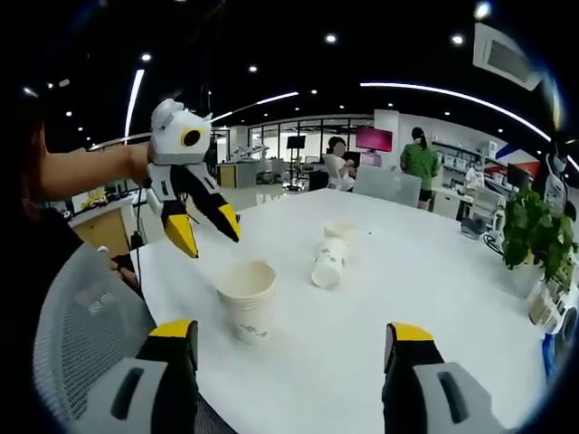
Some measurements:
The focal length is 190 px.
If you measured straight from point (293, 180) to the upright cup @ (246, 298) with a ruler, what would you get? 5440 mm.
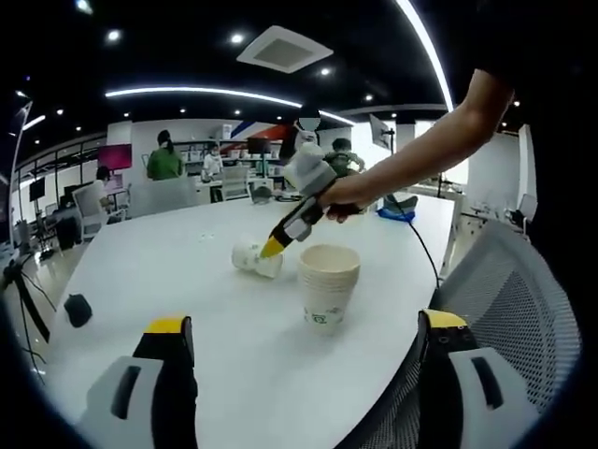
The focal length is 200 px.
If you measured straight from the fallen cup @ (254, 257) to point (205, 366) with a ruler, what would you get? 219 mm.
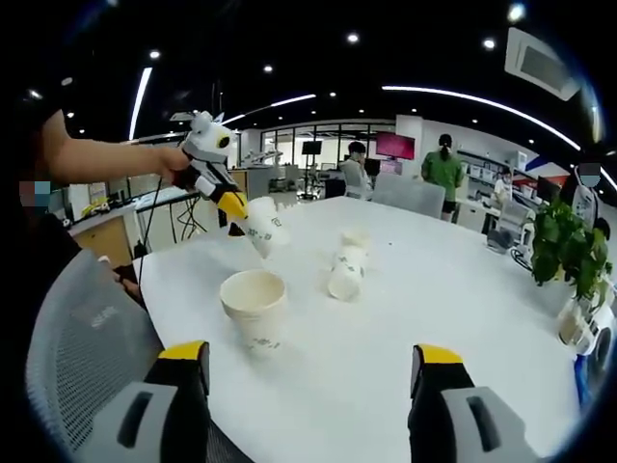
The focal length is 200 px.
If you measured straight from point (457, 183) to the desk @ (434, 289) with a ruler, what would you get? 2269 mm.
